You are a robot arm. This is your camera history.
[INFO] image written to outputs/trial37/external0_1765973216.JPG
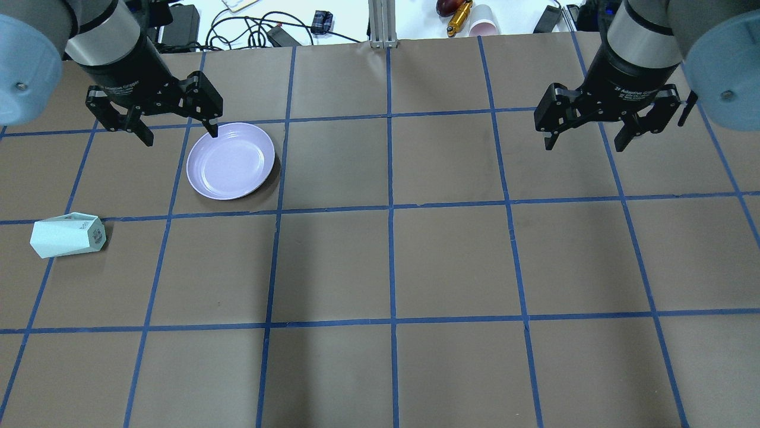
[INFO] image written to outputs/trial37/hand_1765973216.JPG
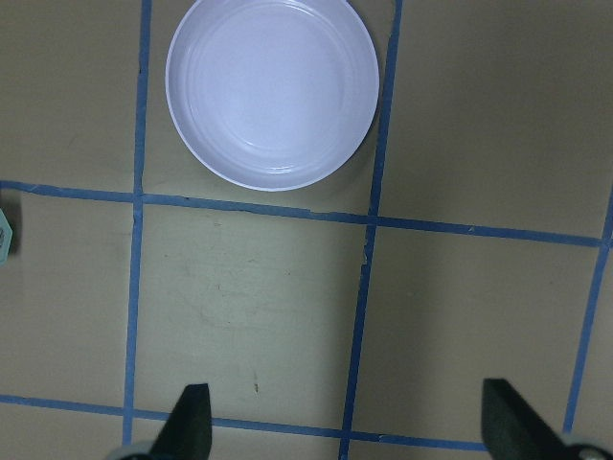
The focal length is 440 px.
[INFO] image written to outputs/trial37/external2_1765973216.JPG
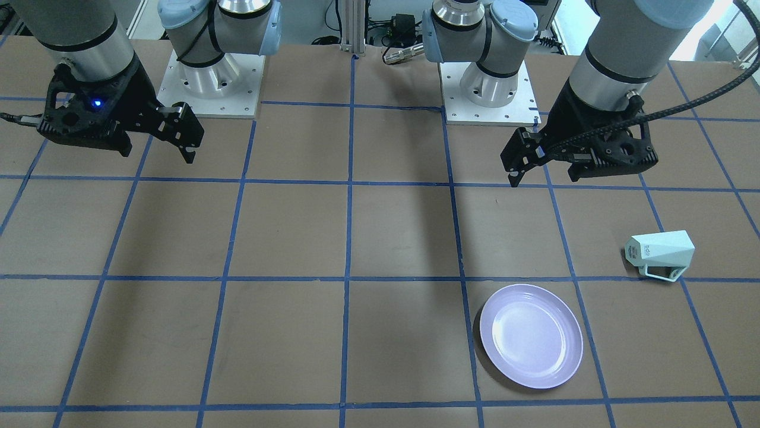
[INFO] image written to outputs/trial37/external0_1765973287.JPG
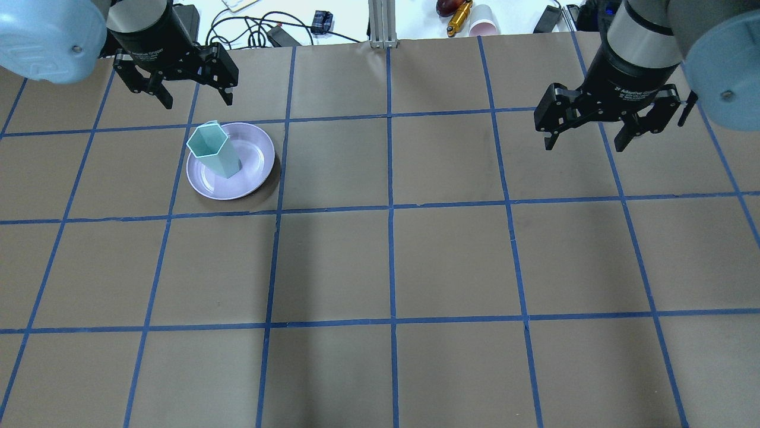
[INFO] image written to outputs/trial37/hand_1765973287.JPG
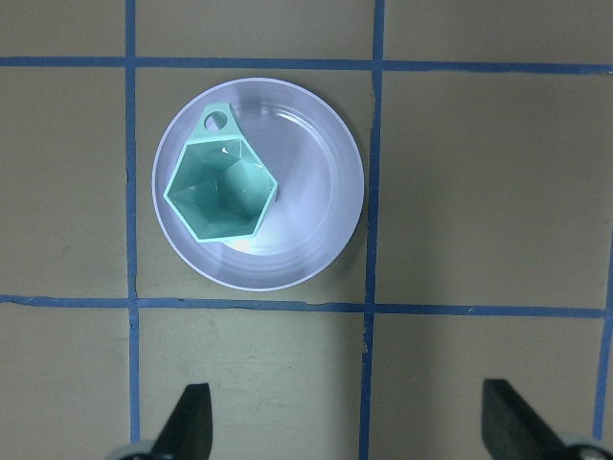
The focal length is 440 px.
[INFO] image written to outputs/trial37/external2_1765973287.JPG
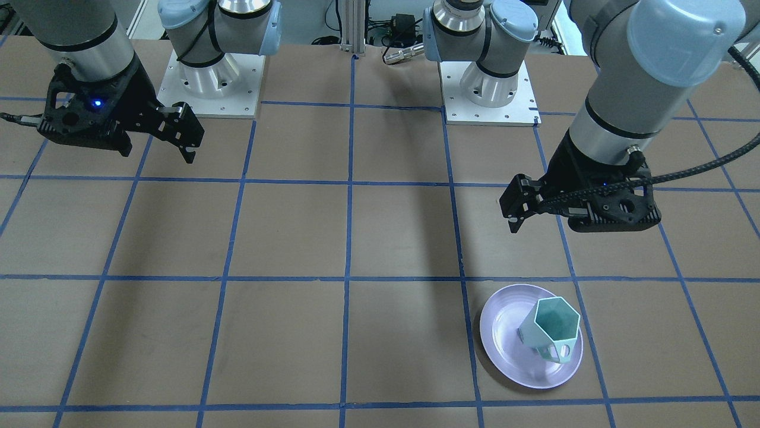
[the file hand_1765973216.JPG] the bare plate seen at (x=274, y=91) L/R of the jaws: Left
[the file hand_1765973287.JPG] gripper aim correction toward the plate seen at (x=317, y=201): Left by 0.4 centimetres and up by 5.7 centimetres
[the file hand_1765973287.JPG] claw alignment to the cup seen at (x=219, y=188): Left by 10.2 centimetres and up by 7.0 centimetres
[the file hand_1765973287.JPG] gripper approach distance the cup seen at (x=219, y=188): 29.0 centimetres
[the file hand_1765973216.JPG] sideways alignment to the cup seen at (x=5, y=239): Left by 32.6 centimetres
